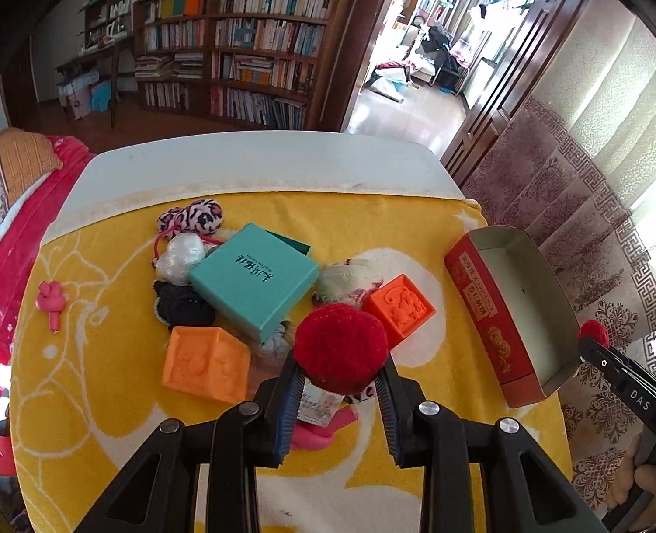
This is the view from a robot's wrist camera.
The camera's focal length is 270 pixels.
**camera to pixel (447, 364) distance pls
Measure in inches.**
The depth is 10.9 in.

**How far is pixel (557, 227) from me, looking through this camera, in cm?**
Roughly 42.7 cm from the viewpoint.

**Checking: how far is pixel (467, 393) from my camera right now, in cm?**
About 25.7 cm from the camera.

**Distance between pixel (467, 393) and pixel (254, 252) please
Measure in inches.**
I'd say 11.1 in.

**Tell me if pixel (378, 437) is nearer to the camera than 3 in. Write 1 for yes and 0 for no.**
0

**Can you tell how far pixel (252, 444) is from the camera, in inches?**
It's roughly 2.4 in from the lens.

